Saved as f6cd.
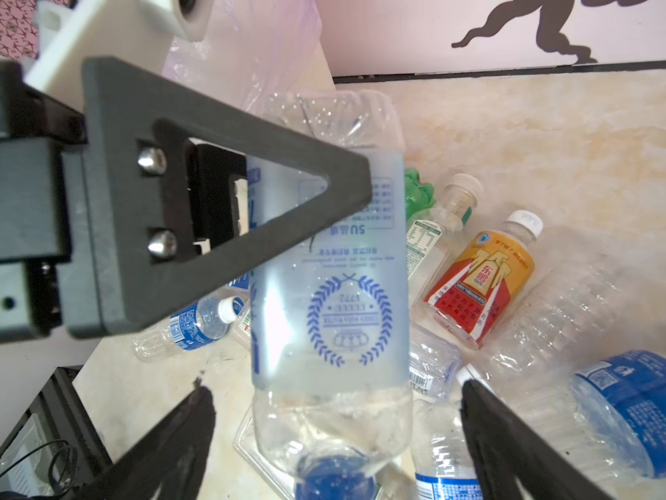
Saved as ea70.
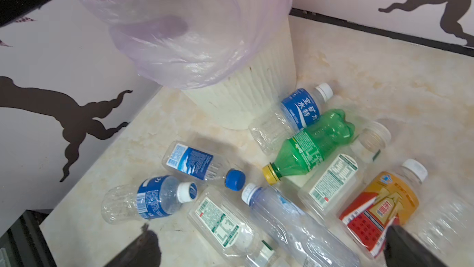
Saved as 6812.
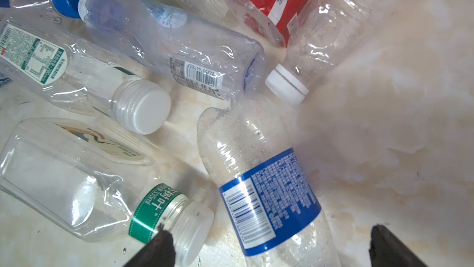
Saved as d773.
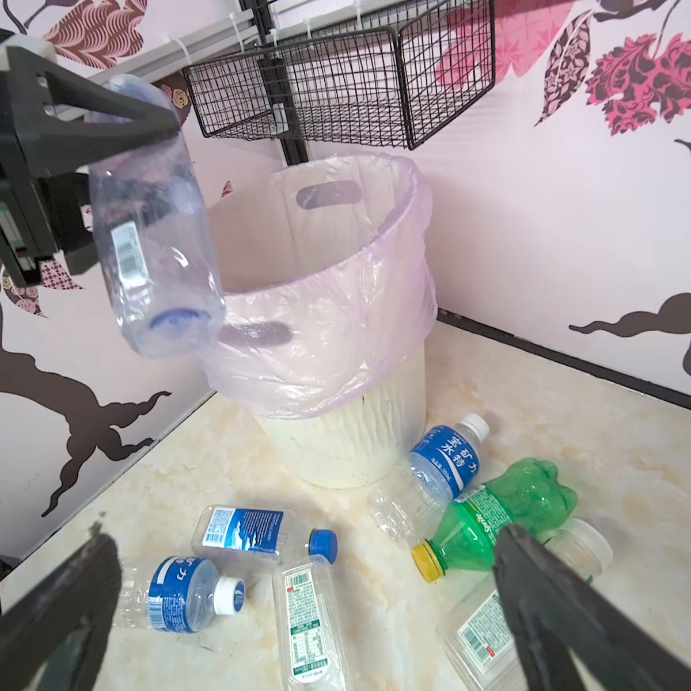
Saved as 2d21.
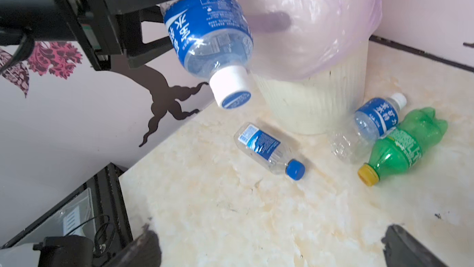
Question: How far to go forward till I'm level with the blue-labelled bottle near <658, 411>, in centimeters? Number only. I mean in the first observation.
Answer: 4.4

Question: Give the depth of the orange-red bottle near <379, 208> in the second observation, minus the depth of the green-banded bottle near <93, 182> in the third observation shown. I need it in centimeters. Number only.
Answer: 12.5

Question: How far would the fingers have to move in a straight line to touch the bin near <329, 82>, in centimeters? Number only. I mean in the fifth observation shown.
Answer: 31.6

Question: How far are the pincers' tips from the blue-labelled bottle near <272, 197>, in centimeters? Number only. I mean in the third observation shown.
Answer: 4.0

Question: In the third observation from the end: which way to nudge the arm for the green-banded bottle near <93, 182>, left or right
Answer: left

